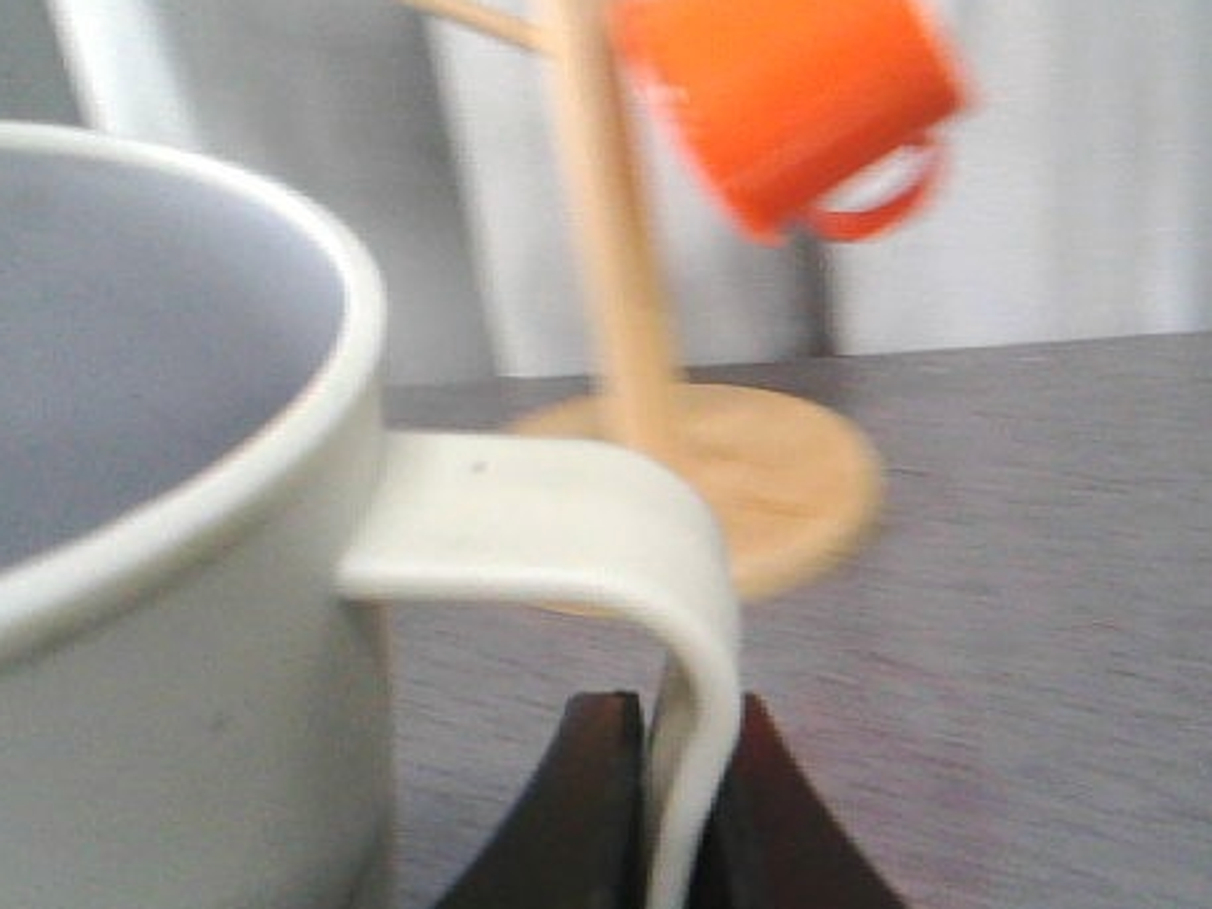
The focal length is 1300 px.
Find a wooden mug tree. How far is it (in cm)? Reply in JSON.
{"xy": [788, 475], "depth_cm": 39.2}
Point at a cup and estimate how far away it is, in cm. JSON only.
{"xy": [128, 677], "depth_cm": 6.6}
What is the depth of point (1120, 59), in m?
0.443
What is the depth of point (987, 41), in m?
0.437
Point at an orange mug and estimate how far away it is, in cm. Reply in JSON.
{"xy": [794, 59], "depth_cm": 31.5}
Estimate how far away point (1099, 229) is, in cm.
46.9
